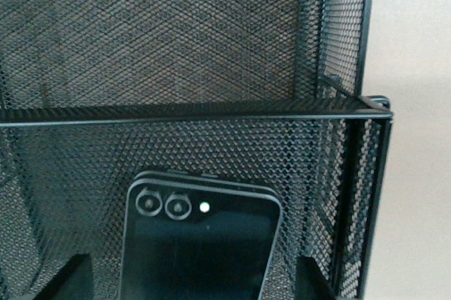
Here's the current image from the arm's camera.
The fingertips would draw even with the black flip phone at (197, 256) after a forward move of 0.4 in.
